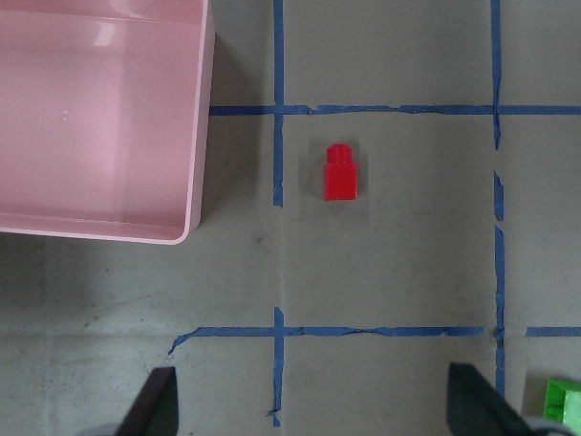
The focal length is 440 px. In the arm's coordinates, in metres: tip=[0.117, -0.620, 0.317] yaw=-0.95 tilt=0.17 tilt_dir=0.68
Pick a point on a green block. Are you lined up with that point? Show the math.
Green block: at (563, 401)
Spot straight below the gripper: (293, 290)
Error right in the picture ≈ 0.283 m
Error up in the picture ≈ -0.120 m
Picture right, in the arm's axes = (cos(yaw), sin(yaw)) = (cos(-0.95), sin(-0.95)) = (0.582, -0.813)
Picture up, in the arm's axes = (-sin(yaw), cos(yaw)) = (0.813, 0.582)
Move = error right × picture right + error up × picture up = 0.283 × (0.582, -0.813) + (-0.120) × (0.813, 0.582) = (0.067, -0.300) m
Goal = tip + move = (0.117, -0.620) + (0.067, -0.300) = (0.184, -0.920) m
Length of the move = √(0.067² + (-0.300)²) = 0.307 m
Lined up (within 0.02 m)? 0.307 ≥ 0.02, so no
